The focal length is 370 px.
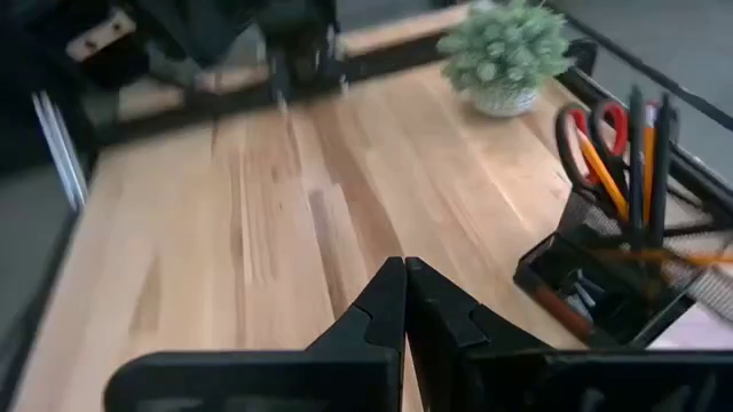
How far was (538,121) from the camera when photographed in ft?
1.653

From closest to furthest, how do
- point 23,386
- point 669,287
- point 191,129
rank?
point 669,287 → point 23,386 → point 191,129

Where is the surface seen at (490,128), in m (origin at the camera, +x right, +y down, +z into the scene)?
(0.160, -0.107, 0.509)

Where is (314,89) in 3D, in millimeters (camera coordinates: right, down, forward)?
(-98, -193, 612)

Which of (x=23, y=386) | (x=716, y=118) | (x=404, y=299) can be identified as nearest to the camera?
(x=404, y=299)

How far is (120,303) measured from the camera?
40.4 centimetres

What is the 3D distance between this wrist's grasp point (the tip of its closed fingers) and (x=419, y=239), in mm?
301

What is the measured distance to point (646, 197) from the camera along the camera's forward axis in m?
0.287

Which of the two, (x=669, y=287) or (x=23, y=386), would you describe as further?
(x=23, y=386)

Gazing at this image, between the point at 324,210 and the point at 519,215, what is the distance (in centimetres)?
22.4

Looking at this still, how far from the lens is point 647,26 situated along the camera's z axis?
220.8 cm

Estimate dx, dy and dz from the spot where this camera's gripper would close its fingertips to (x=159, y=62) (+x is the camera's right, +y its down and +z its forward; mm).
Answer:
(-158, -118, 145)

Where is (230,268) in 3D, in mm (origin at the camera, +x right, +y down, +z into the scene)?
(-160, 69, 416)

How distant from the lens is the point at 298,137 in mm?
553

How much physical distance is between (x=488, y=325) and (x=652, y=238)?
0.271 metres

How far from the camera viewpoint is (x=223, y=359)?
1.38 inches

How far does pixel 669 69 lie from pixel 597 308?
2248 mm

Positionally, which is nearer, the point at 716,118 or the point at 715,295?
the point at 715,295

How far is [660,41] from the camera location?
209.6cm

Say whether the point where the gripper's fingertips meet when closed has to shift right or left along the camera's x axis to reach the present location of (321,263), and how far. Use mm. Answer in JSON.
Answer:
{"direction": "left", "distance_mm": 68}

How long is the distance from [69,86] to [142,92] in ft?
0.513

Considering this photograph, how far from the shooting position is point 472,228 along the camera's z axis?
0.408m

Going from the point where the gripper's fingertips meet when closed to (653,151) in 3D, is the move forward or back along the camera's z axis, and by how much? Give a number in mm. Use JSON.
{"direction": "forward", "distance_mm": 172}

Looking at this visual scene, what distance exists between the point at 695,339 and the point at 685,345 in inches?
0.42

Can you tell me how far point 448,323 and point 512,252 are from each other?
13.43 inches

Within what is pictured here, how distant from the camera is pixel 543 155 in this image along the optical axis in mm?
464

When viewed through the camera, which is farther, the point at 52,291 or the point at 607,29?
the point at 607,29
